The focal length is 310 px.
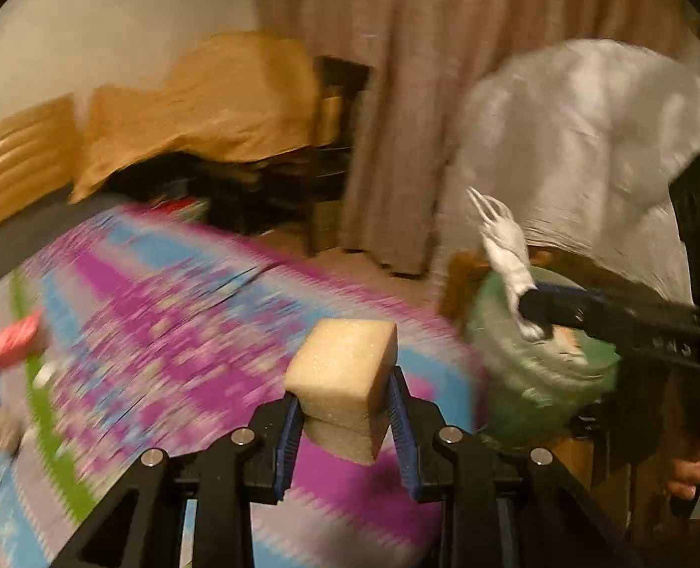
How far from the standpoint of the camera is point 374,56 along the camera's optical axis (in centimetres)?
109.6

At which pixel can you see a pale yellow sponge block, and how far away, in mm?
[345,369], 91 mm

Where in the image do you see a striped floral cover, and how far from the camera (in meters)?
(171, 335), 0.319 meters

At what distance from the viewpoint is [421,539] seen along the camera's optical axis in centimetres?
16.6

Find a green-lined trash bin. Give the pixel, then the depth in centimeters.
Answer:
(538, 374), 30.2 centimeters

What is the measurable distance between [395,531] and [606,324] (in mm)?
199

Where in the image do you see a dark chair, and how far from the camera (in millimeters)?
(335,141), 1332 millimeters

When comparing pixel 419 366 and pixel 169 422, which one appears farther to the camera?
pixel 419 366

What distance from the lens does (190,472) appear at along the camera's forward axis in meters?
0.059

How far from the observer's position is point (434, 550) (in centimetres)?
16.0

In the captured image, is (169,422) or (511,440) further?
(511,440)

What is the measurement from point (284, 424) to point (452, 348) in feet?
0.966

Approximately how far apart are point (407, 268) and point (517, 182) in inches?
29.94

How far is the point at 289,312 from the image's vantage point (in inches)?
14.39

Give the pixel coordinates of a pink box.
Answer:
(16, 336)

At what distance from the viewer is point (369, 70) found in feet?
3.704

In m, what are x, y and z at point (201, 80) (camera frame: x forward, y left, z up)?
(1.232, 0.787, 1.118)

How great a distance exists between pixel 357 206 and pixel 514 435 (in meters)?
1.256

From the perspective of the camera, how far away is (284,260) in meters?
0.472

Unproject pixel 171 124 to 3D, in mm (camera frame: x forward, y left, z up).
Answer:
(1108, 827, 767)

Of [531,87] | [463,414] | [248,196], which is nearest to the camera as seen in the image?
[463,414]

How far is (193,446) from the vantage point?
0.214 metres

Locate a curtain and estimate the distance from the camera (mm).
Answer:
(395, 101), 1152 mm
